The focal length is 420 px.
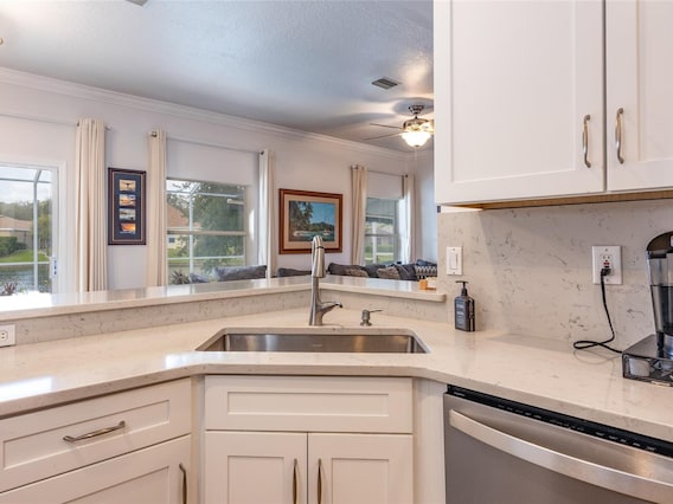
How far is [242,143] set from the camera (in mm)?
5021

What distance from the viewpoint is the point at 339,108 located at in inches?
177

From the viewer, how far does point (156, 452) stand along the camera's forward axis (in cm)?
116

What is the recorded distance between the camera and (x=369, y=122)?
503 centimetres

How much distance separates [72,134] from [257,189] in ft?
6.46

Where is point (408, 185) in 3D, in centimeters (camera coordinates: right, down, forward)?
(116, -108, 684)

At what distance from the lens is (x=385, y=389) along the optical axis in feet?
3.93

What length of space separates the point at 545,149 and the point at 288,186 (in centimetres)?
448

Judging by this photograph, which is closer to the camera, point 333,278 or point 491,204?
point 491,204

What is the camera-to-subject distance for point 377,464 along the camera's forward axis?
1.20 m

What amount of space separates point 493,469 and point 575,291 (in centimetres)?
70

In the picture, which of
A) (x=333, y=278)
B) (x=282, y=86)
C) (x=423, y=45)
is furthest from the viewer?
(x=282, y=86)

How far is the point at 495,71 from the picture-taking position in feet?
4.18

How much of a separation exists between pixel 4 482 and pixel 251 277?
357cm

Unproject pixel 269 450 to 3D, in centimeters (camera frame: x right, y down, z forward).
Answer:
(-19, 57, 121)

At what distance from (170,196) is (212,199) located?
0.49 meters

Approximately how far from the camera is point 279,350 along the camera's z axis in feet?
5.75

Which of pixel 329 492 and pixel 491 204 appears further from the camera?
pixel 491 204

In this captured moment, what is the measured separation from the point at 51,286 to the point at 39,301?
270 cm

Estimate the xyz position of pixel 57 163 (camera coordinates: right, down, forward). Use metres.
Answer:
(-2.51, -0.79, 3.84)

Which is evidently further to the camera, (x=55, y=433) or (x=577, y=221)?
(x=577, y=221)

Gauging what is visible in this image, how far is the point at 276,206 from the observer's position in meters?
5.26

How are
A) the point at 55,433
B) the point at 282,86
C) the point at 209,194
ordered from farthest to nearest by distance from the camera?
the point at 209,194 → the point at 282,86 → the point at 55,433
